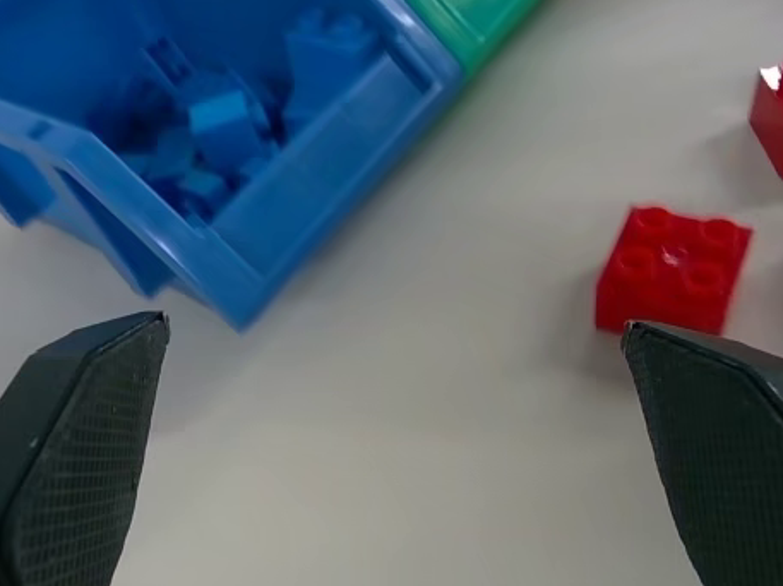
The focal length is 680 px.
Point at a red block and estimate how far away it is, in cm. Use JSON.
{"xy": [675, 264], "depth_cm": 17.5}
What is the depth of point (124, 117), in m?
0.289
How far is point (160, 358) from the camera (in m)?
0.100
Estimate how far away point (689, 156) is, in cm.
21.7
